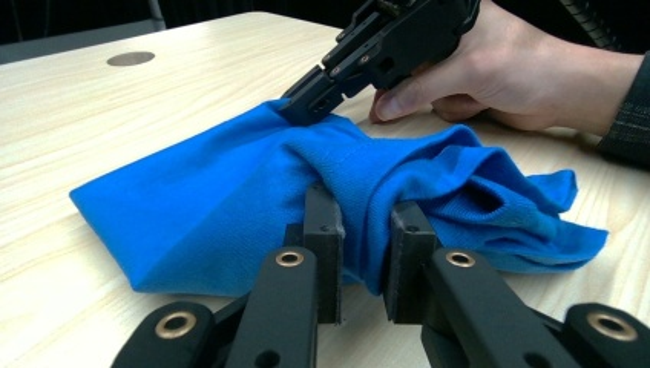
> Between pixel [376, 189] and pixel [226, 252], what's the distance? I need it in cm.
Approximately 5.0cm.
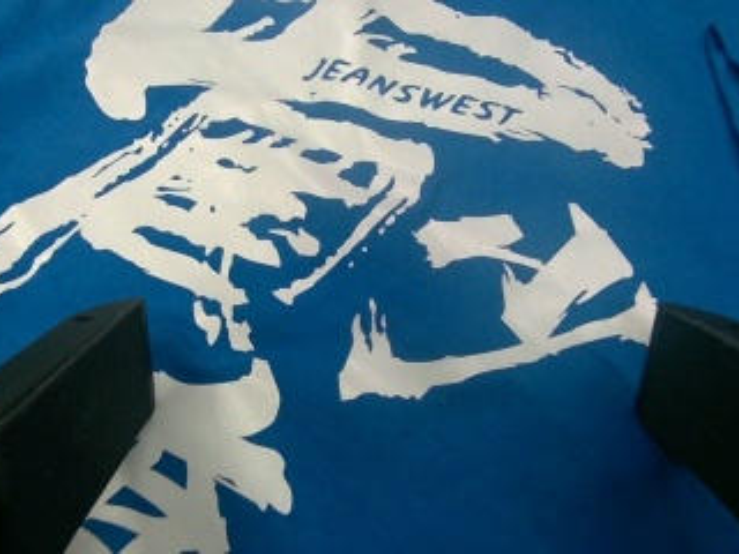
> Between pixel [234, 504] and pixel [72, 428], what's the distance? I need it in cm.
Approximately 3.6cm.
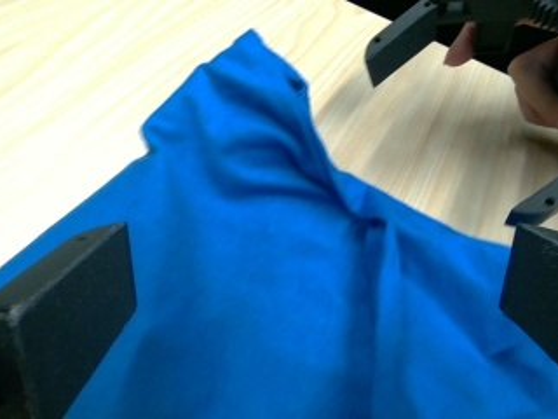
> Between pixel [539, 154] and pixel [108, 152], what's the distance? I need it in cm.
Approximately 25.7cm.
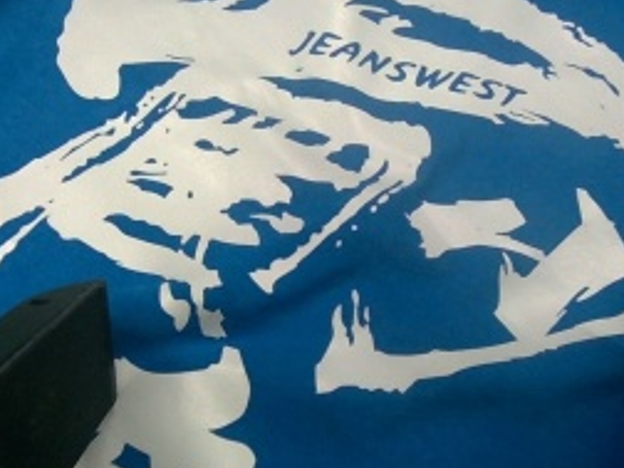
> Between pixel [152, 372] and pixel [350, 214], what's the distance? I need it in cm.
Approximately 4.9cm.
